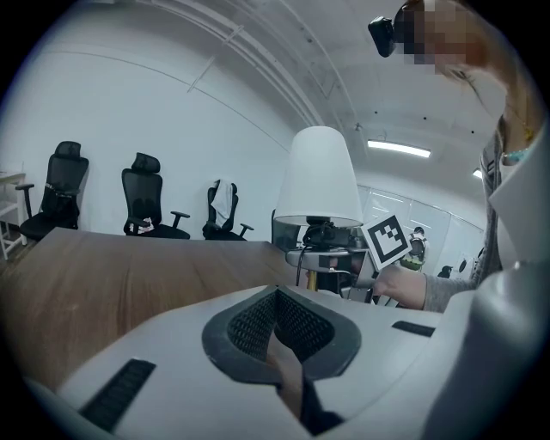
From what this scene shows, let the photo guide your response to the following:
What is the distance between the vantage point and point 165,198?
50.23 inches

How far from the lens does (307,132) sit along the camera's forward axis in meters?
0.210

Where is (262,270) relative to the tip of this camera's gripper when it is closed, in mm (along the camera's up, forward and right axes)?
(-172, 467, -67)

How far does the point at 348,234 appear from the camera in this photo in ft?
0.590

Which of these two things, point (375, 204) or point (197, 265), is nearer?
point (197, 265)

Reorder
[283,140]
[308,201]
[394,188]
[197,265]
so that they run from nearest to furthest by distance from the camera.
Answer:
[308,201]
[197,265]
[283,140]
[394,188]

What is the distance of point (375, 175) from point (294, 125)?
2465 mm

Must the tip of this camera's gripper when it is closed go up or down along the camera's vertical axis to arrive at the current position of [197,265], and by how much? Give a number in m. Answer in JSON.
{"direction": "down", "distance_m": 0.113}

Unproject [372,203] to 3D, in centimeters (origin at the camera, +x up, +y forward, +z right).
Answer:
(47.9, 292.6, 253.7)

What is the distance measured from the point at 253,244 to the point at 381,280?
766 mm

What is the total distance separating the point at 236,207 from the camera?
78.69 inches

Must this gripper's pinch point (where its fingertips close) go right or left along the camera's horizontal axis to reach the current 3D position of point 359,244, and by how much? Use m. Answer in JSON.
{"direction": "right", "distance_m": 0.118}

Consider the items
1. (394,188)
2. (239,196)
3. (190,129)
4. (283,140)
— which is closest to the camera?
(190,129)

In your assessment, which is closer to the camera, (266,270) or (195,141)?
(266,270)

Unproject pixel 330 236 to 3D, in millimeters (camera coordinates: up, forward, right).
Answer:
(-24, 191, 85)

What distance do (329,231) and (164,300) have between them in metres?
0.411

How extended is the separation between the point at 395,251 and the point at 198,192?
73.76 inches

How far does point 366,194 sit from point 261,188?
9.203ft

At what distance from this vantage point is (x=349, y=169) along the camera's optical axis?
7.47 inches

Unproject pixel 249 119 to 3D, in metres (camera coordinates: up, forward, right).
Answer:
(1.550, 1.666, -0.391)

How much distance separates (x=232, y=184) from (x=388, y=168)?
378.9 centimetres

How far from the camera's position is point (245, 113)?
1.586 metres

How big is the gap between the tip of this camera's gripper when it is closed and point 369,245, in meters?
0.128

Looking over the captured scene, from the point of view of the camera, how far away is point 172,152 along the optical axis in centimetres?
117.3

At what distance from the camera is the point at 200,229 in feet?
5.551

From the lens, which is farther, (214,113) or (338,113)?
(338,113)

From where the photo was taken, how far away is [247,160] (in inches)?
73.89
